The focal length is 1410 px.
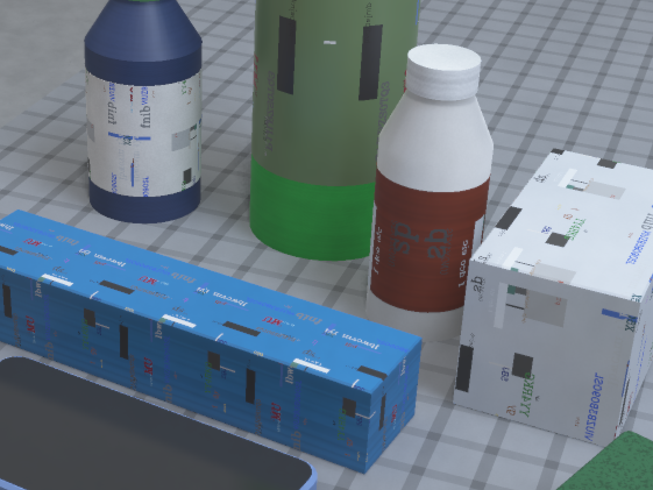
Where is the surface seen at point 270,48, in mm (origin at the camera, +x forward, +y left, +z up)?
(637, 25, 89)

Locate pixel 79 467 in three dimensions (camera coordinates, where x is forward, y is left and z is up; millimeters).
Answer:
(512, 90, -81)

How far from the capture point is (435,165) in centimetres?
57.4

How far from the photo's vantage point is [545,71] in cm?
90.8

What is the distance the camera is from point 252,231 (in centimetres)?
69.6

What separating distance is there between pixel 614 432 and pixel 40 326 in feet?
0.774

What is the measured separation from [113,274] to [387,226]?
117mm

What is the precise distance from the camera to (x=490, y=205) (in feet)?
2.412

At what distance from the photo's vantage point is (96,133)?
2.245 ft

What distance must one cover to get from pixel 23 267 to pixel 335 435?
0.151 m

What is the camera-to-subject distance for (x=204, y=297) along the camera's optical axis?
0.564 metres

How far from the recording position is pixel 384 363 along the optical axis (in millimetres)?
528

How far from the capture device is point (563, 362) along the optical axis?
1.784 feet

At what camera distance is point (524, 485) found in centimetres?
52.9

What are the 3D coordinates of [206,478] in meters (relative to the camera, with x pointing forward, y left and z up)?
(0.510, 0.044, -0.085)

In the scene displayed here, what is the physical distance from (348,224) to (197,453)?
0.178m
